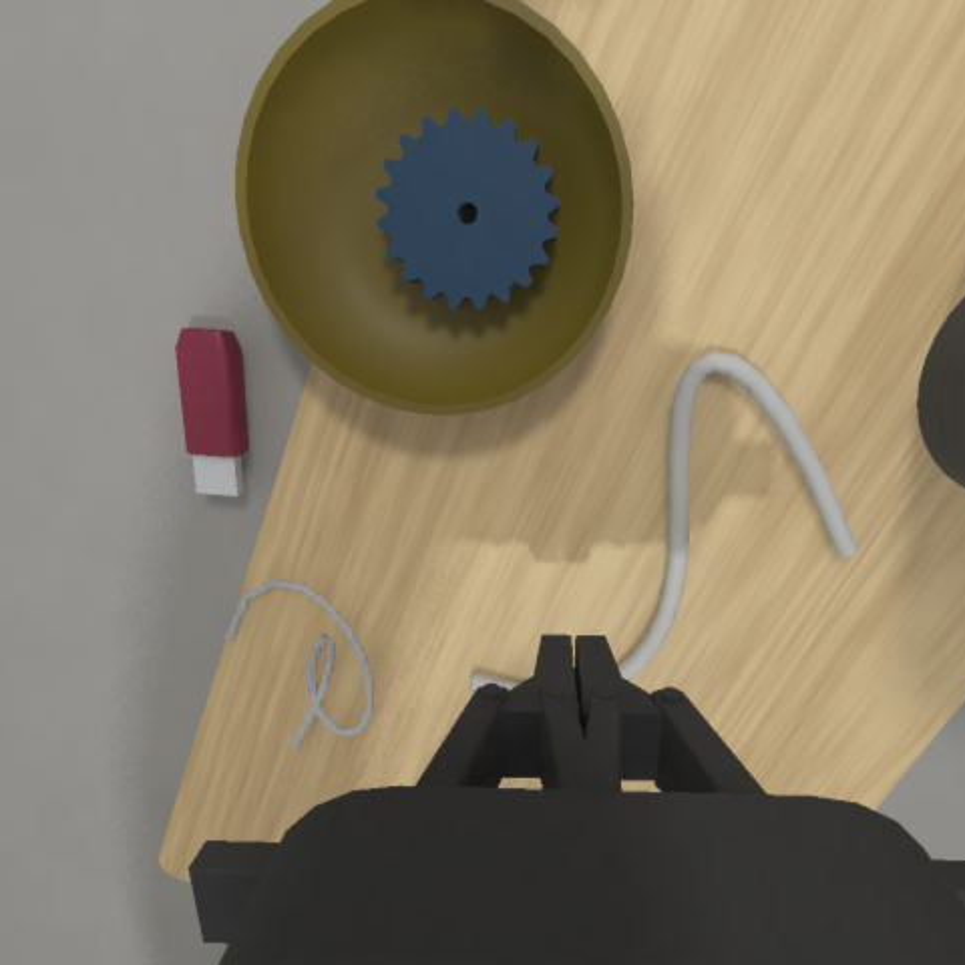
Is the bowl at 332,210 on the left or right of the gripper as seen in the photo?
Left
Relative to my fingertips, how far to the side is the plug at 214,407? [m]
0.115 m left
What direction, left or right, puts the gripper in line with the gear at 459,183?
Left
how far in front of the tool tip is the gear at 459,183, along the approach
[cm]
About 3.0 cm
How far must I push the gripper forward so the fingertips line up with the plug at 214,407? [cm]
About 3.9 cm
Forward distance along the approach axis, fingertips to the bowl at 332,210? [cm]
About 4.2 cm
